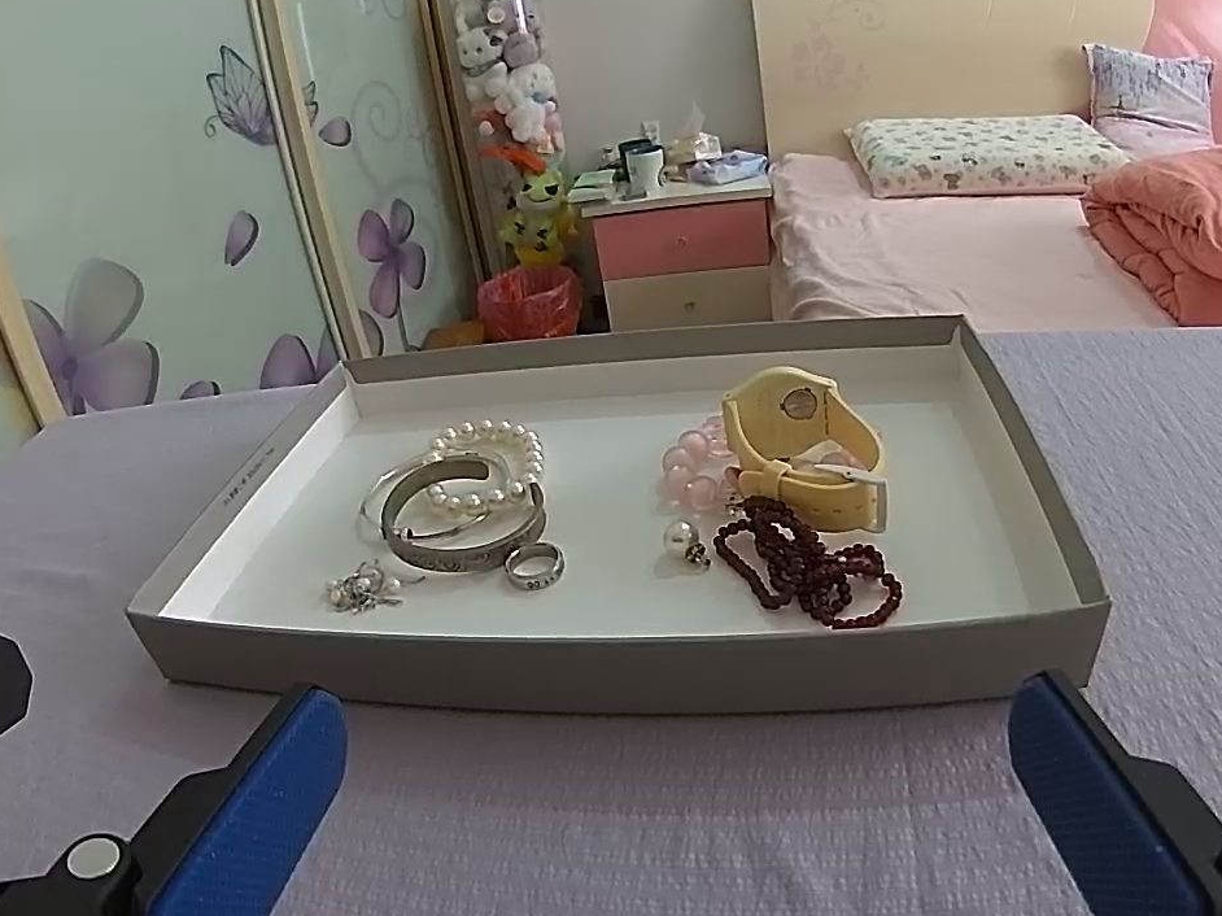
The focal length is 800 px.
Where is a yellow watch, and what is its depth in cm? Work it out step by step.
Location: (785, 410)
Opposite edges: (733, 451), (882, 447)
Apparent size = sqrt((882 - 733)^2 + (451 - 447)^2) = 149 px
Physical size ≈ 5.6 cm
Depth = focal length * physical size / apparent size = 800 * 5.6 / 149 = 30.1 cm
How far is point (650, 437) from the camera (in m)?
0.361
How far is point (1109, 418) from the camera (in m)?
0.333
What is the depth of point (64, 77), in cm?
74.7
